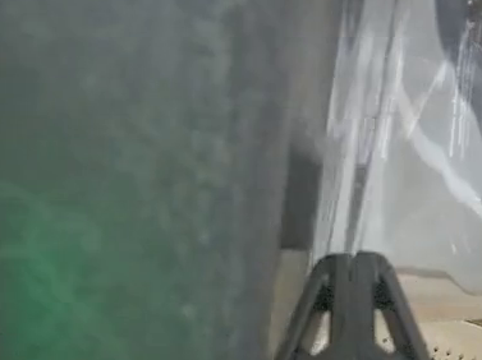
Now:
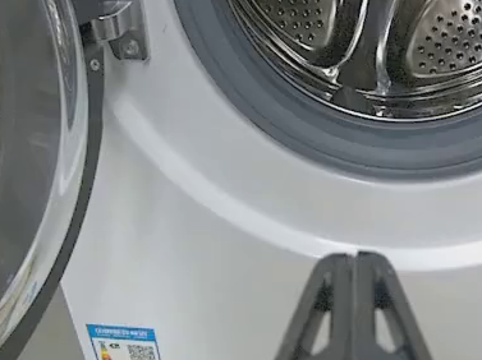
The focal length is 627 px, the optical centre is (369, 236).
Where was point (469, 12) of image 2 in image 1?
out of view
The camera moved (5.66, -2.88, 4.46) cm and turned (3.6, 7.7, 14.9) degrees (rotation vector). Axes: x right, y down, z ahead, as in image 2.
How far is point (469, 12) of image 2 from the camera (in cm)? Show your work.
In image 1: out of view, so can't triangulate
Estimated depth: about 77.9 cm
